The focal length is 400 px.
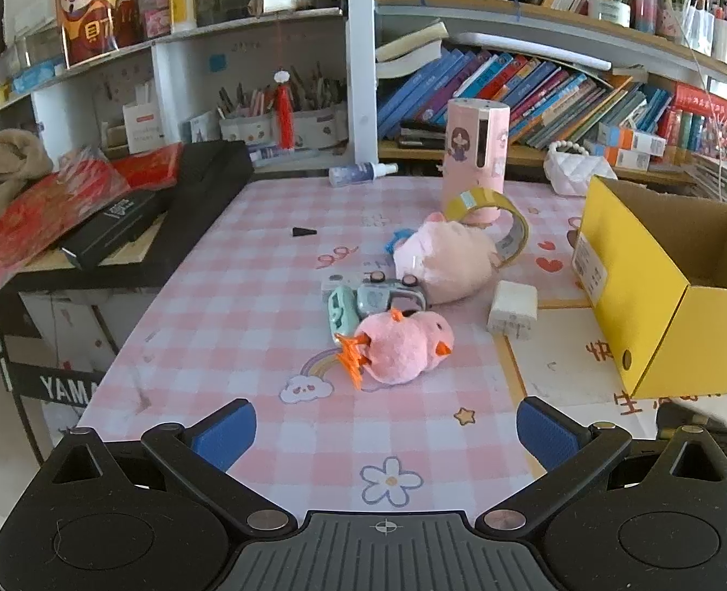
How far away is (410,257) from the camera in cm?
35.9

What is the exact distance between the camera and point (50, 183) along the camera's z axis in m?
0.65

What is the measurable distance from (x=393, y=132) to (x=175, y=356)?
0.57m

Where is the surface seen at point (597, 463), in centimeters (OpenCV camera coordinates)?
(5.0, 3.6, 7.1)

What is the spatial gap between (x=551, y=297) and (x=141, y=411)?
41.1cm

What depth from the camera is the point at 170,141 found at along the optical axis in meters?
0.74

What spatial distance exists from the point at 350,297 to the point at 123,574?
333 mm

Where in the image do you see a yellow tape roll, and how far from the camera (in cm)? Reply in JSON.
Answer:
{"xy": [495, 223], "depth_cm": 53.9}

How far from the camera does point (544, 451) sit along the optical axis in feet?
0.36

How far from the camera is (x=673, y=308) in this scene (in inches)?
8.90

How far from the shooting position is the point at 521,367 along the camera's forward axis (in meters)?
0.32

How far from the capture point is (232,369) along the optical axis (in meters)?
0.33

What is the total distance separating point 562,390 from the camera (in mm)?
296

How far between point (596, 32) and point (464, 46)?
28.1 centimetres

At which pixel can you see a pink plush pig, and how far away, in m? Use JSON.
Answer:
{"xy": [449, 264], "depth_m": 0.352}

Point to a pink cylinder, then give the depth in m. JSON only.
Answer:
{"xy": [476, 150], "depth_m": 0.469}

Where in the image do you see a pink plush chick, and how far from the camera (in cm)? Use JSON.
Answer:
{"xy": [403, 345], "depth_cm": 28.8}

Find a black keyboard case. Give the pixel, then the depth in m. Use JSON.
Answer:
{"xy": [170, 212], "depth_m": 0.545}

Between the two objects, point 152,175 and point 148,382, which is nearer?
point 148,382

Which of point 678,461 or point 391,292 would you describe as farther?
point 391,292

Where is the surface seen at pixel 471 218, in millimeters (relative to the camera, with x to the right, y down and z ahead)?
(145, -104, 526)

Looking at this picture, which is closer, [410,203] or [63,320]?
[410,203]

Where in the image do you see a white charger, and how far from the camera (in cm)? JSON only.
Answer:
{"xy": [514, 308], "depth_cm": 34.4}
